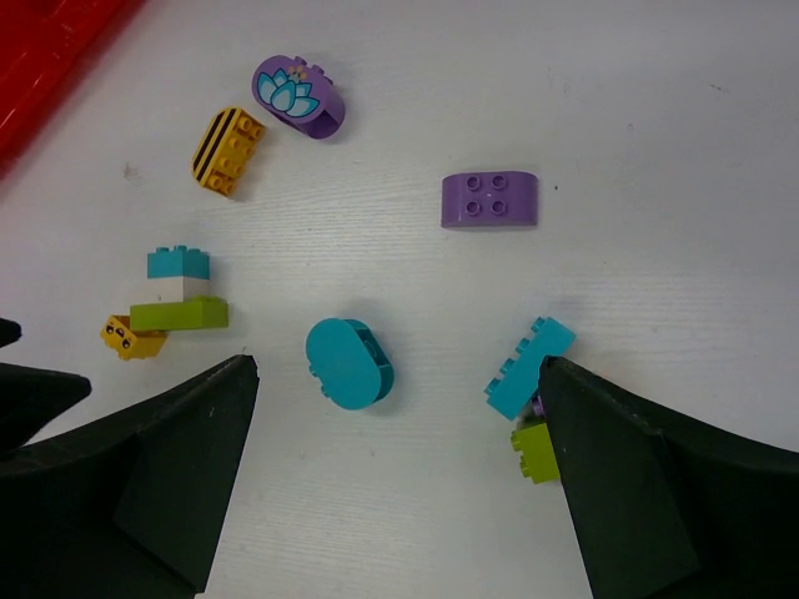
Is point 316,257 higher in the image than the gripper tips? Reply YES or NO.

YES

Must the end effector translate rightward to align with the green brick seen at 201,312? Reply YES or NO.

NO

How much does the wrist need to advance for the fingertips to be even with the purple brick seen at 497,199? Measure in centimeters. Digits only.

16.6

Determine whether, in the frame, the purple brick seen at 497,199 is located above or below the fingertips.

above

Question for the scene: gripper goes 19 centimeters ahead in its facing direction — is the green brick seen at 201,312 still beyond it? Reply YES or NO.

NO

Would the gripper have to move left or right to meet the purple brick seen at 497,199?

right

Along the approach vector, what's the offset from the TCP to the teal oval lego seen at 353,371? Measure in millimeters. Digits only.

88

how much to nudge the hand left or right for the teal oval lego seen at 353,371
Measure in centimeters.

left 2.7

